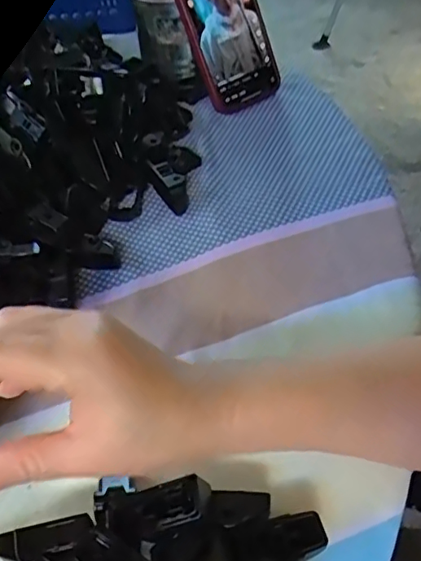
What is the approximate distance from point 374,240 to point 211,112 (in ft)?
0.804

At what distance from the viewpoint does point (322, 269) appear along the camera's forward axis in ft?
1.297

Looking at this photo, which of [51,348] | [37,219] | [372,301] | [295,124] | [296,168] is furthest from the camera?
[295,124]

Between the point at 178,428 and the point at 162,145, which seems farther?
the point at 162,145

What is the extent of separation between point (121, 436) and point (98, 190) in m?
0.289

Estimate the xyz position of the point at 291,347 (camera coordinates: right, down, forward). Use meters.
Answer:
(0.050, 0.042, 0.345)

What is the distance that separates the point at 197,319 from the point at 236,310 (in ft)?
0.088

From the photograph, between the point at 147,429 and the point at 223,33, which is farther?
the point at 223,33

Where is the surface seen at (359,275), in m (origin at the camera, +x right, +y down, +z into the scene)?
(0.103, -0.002, 0.389)

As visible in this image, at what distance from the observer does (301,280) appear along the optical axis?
38.8 cm

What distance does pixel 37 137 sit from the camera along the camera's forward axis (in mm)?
465

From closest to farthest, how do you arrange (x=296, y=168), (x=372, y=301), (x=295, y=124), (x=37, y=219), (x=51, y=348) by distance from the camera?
1. (x=51, y=348)
2. (x=372, y=301)
3. (x=37, y=219)
4. (x=296, y=168)
5. (x=295, y=124)

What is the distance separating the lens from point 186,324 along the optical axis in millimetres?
369

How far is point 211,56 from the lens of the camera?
1.820ft

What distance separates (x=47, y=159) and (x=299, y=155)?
0.215 metres

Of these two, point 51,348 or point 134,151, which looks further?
point 134,151

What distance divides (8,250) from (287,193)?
22.4cm

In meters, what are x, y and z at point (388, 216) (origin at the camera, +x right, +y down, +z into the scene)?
(0.134, -0.047, 0.430)

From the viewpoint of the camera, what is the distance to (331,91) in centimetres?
246.3

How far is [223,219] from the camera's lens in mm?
452

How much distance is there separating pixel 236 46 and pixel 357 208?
21.9cm

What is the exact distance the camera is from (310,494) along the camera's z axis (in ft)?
0.921

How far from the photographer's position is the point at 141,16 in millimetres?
587
